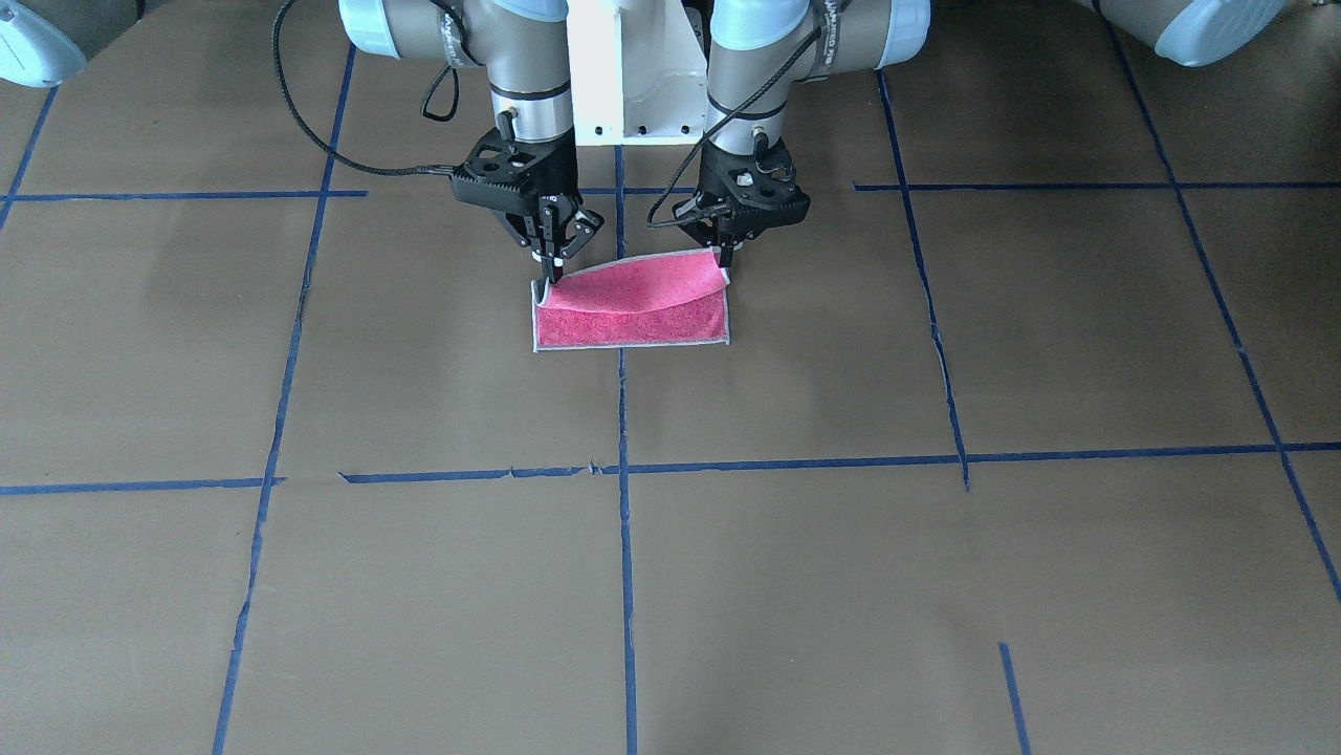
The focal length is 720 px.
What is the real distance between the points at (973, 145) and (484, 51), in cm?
74.5
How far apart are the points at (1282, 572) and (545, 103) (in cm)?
94.1
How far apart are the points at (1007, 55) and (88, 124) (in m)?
1.347
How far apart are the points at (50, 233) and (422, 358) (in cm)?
51.7
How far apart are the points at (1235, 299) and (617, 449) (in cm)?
84.9
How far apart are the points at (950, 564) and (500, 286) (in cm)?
63.5
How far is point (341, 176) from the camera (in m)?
0.976
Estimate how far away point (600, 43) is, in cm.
95.9
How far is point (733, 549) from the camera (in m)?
0.799
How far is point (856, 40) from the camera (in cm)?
62.0
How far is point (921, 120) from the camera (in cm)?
107.0
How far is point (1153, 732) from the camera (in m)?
0.745
